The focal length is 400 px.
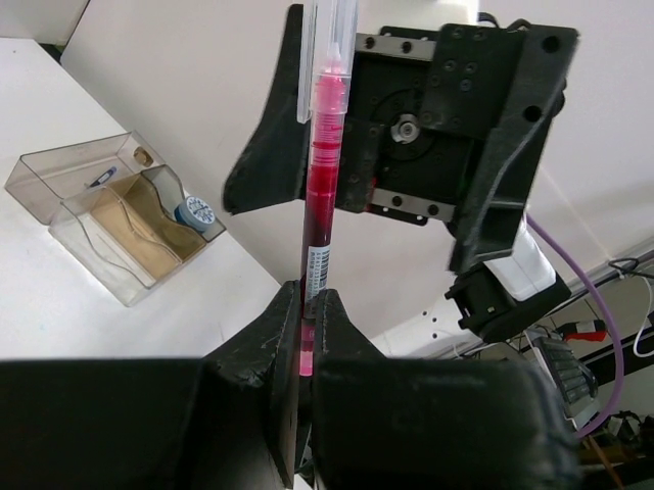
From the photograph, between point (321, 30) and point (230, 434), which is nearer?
point (230, 434)

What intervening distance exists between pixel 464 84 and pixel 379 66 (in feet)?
0.166

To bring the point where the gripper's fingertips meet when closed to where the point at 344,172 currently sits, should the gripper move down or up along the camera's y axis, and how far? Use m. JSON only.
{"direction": "up", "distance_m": 0.059}

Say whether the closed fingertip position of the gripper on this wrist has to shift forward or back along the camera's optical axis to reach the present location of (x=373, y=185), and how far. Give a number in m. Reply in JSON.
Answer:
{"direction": "forward", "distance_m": 0.075}

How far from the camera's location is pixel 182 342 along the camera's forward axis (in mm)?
602

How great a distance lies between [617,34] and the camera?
0.602 meters

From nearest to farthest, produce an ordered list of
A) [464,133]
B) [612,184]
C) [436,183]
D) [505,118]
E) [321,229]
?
[321,229]
[505,118]
[464,133]
[436,183]
[612,184]

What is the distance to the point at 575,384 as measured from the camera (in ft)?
2.690

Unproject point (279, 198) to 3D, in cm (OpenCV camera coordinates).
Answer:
(-2.4, -2.5, 19.9)

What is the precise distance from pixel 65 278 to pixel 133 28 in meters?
0.517

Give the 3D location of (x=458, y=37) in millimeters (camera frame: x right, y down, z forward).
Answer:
(63, -102, 192)

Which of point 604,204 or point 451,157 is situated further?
point 604,204

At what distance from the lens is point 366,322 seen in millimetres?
944

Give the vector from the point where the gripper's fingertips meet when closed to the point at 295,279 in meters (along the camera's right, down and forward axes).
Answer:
(-0.066, 0.054, 0.779)

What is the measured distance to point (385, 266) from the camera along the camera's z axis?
0.872 metres

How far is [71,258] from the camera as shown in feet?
1.790

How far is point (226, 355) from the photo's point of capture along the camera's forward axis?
0.267 feet

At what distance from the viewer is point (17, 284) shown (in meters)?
0.475

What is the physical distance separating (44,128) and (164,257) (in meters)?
0.281

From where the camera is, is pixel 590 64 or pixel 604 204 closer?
pixel 590 64

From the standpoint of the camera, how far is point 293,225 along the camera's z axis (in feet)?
2.871

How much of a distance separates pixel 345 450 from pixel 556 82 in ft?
0.605

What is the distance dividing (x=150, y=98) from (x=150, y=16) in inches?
5.84

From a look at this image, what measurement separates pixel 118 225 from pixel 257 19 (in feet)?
1.411

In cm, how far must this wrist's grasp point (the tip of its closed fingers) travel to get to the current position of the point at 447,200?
10.7

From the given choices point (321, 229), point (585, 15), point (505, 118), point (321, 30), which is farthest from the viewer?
point (585, 15)

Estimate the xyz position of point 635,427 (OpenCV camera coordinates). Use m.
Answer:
(2.683, 1.557, 3.461)
